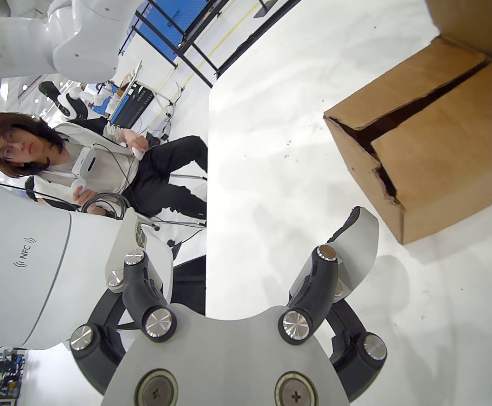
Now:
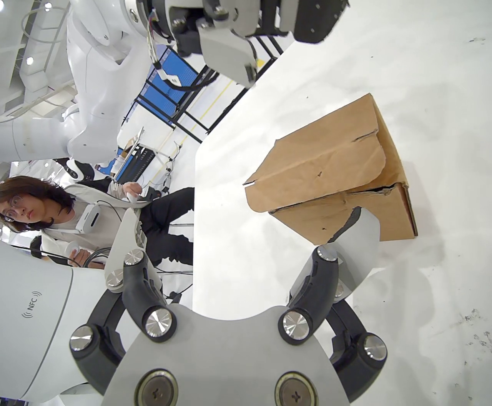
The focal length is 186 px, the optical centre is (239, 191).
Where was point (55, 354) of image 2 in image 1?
[56, 303]
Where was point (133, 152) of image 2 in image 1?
[130, 91]
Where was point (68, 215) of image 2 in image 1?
[61, 155]
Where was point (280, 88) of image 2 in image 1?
[327, 18]
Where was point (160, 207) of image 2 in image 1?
[161, 155]
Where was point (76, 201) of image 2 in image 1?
[70, 142]
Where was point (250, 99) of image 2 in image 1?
[282, 29]
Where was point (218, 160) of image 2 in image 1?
[237, 105]
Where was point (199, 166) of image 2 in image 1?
[211, 110]
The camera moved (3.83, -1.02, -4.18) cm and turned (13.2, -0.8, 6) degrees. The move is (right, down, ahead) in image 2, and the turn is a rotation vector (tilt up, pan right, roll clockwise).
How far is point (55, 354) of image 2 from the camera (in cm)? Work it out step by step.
Match in image 1: (56, 303)
Lens distortion: too large to triangulate
Depth by eye ≈ 22.1 cm
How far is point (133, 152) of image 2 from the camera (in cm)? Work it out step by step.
Match in image 1: (130, 91)
Lens distortion: small
Without the rotation = (130, 91) rotated by (-13.2, 0.8, -6) degrees = (135, 152)
Parallax in x = 135 - 133 = 2 px, too small to triangulate
Depth by eye ≈ 213.7 cm
